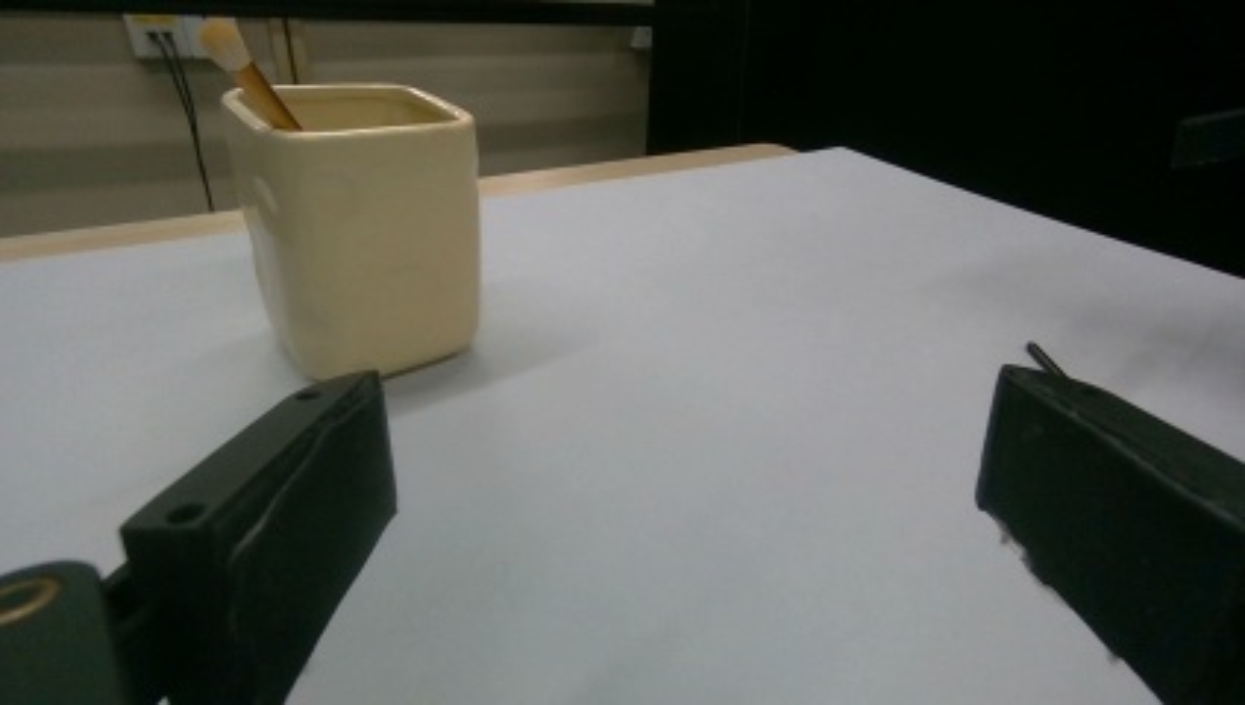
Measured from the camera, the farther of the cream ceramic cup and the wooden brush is the cream ceramic cup.
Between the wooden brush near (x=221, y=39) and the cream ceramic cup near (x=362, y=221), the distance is 2.8 in.
